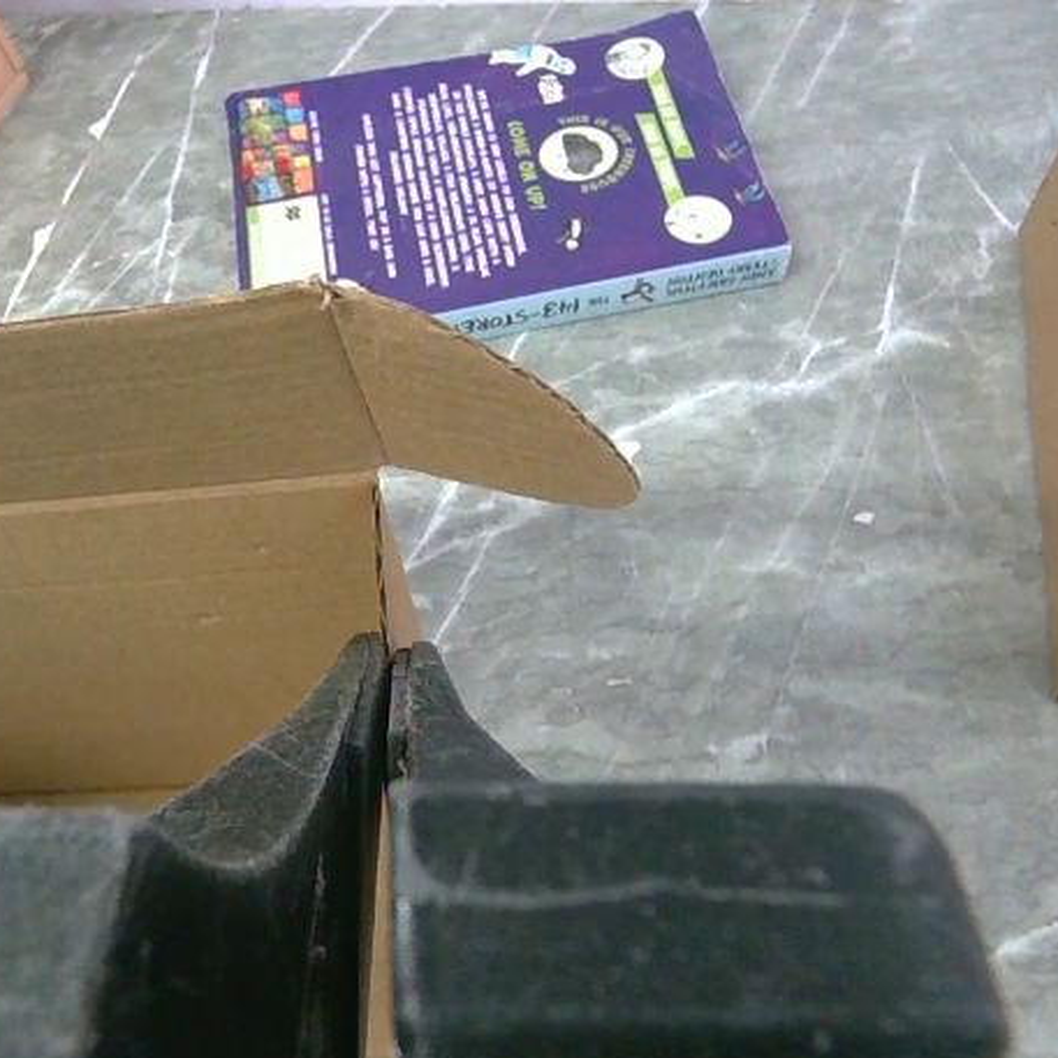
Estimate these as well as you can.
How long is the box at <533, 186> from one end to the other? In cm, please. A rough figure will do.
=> 19cm
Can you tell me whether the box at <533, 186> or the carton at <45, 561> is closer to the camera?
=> the carton
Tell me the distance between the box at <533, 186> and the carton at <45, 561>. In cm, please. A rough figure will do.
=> 25cm
